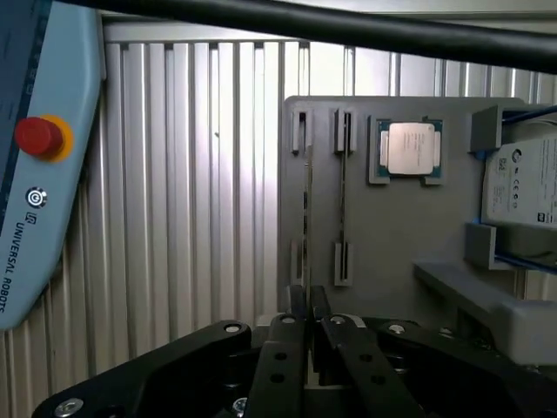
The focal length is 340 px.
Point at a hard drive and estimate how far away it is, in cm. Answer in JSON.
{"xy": [522, 183], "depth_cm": 24.1}
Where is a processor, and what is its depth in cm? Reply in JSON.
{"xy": [409, 148], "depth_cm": 28.0}
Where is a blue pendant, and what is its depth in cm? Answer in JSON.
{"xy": [52, 104], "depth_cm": 27.0}
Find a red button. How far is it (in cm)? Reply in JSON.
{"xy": [39, 136], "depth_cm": 25.5}
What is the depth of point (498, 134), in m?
0.253
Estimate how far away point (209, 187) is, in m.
0.310
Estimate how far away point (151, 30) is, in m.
0.301
